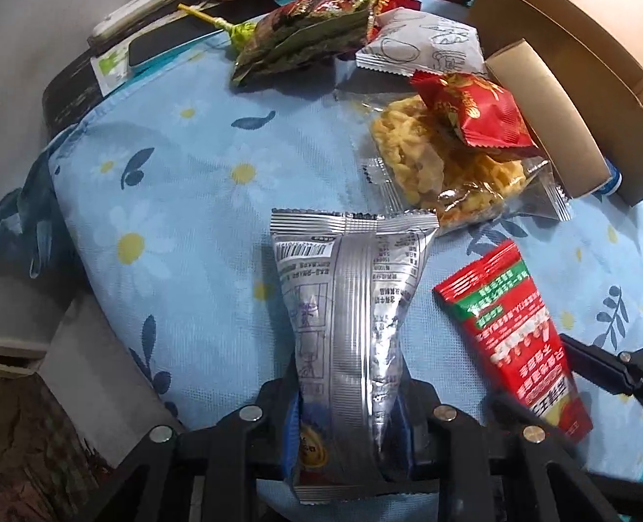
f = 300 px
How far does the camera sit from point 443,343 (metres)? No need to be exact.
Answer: ~0.12 m
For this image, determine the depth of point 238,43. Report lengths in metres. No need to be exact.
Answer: ~0.17 m
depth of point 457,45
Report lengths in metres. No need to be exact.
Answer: ~0.13 m
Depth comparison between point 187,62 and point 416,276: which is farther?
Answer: point 187,62
